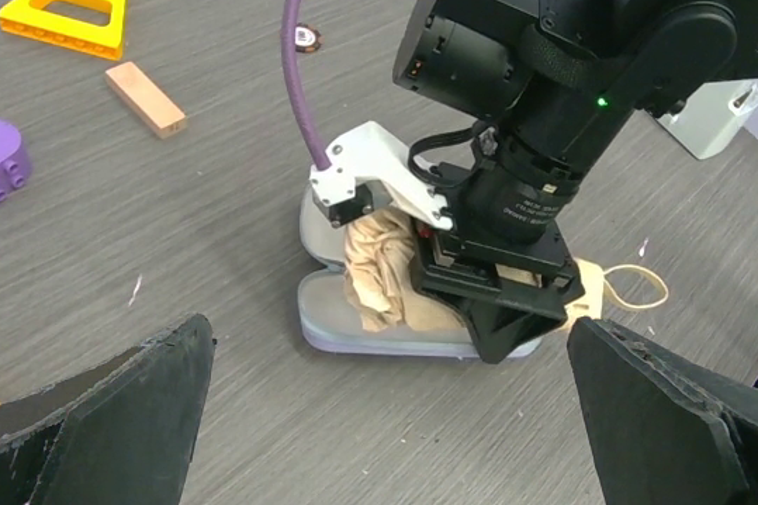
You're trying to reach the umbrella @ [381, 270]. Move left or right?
left
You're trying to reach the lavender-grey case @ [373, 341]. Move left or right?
left
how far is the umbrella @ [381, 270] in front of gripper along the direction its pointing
approx. 0.135 m
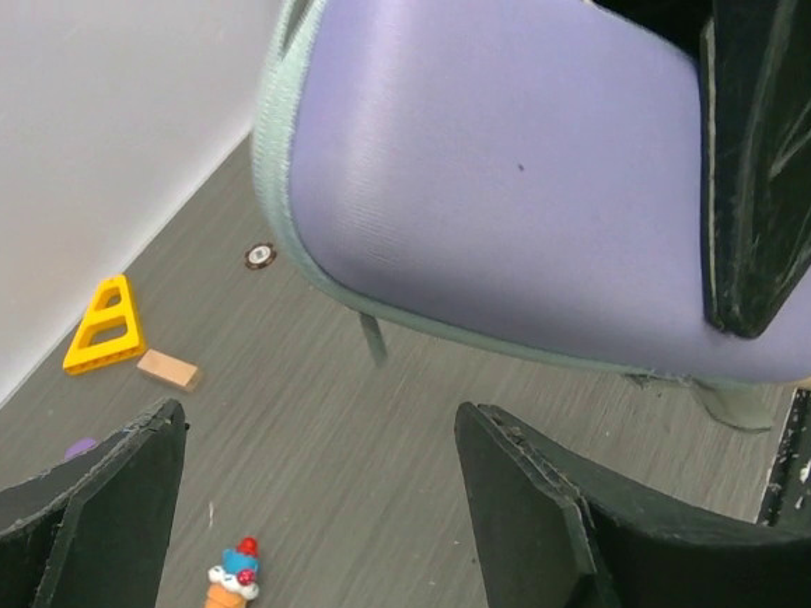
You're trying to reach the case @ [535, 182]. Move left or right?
right
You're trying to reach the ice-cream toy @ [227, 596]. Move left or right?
left
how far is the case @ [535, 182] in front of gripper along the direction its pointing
approx. 0.014 m
